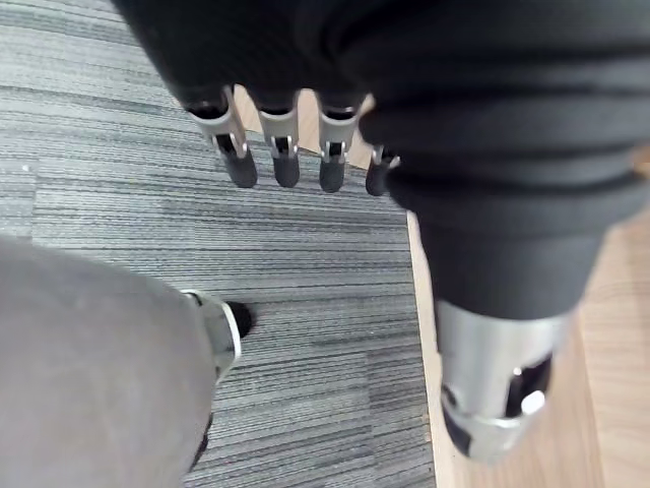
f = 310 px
pixel <401, 459> distance from lens:
509 millimetres
pixel <475, 145> distance from lens:
38 millimetres
pixel <65, 108> distance from lens:
425 millimetres
pixel <298, 401> distance from lens:
464 millimetres
pixel <41, 237> distance from lens:
387 millimetres
pixel <188, 181> distance from lens:
466 millimetres
